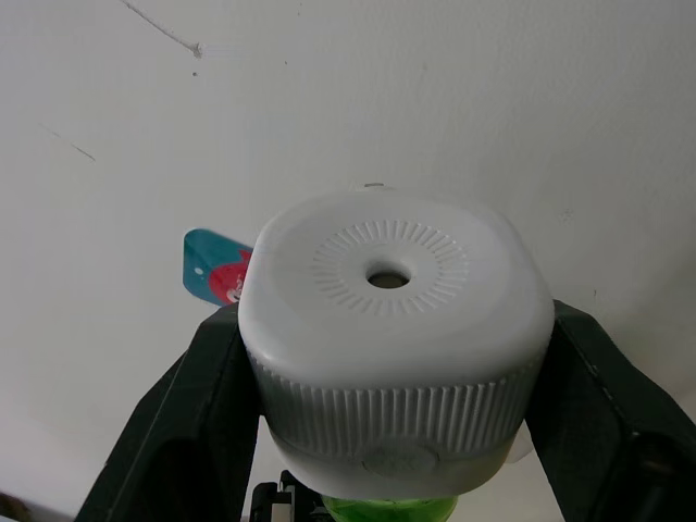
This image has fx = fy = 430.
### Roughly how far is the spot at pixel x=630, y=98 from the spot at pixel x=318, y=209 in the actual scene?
16.2 centimeters

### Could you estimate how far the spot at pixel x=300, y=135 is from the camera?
21.7 centimeters

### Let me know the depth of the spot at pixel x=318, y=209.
9.3 centimeters

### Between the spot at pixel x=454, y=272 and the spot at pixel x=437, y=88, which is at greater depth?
the spot at pixel x=437, y=88

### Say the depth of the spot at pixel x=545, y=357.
7.8 centimeters

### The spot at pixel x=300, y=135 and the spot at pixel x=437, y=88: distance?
7.1 centimeters

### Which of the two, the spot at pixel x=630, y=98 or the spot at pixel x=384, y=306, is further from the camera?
the spot at pixel x=630, y=98

